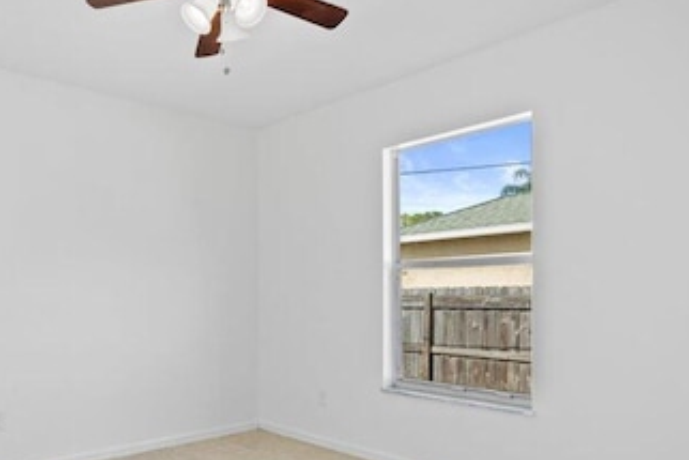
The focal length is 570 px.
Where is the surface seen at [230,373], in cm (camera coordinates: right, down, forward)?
(-95, 119, 454)

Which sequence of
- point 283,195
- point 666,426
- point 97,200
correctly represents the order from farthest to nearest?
point 283,195
point 97,200
point 666,426

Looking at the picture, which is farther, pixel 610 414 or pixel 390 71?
pixel 390 71

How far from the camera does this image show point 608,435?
3096mm

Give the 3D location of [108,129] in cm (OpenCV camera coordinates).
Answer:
(-168, -72, 386)

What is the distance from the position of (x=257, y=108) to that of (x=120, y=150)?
1.11m

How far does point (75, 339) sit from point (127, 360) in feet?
1.43

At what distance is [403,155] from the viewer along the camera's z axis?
4.19 m

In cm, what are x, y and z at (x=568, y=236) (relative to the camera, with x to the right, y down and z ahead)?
(110, 6, 332)

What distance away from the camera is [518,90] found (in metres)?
3.56

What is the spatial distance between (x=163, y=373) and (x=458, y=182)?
2.44 metres

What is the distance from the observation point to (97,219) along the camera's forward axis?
12.2 ft

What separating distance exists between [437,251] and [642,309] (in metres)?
1.24

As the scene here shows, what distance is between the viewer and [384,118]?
13.6 feet

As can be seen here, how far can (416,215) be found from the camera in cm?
412

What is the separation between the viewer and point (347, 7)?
3045mm

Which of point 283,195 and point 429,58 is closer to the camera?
point 429,58

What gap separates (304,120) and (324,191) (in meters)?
0.62

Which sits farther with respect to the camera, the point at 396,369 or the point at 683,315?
the point at 396,369

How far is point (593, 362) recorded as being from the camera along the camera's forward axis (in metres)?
3.18

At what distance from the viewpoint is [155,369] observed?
397 cm

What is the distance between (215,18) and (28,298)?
212cm

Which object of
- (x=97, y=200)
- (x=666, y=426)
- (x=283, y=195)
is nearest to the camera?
(x=666, y=426)
